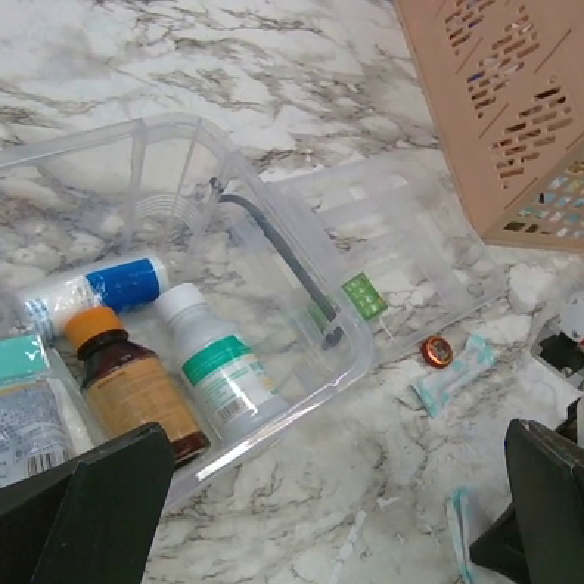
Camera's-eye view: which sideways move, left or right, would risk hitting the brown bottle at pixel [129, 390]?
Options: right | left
left
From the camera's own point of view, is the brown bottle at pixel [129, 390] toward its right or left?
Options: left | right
left
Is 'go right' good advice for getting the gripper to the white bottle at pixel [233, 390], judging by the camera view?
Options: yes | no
no
